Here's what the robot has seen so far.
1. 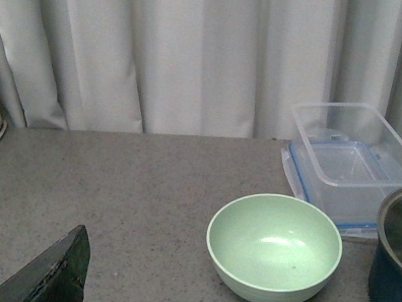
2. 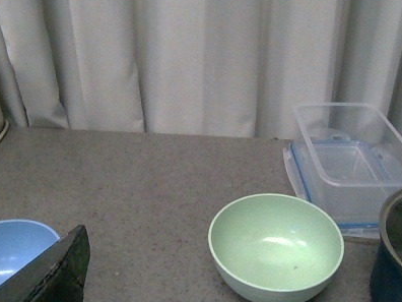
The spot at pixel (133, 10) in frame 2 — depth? Its depth is about 23.4 in.
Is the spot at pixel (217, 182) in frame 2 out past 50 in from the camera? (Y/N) N
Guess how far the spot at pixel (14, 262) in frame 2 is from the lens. I'd estimate 17.0 in.
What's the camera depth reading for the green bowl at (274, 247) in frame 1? I'd estimate 17.7 in.
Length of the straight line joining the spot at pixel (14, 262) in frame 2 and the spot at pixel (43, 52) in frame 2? Approximately 13.3 in.
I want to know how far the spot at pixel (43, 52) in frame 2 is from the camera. It's about 24.7 in away.
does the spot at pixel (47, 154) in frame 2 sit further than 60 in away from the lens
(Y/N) N
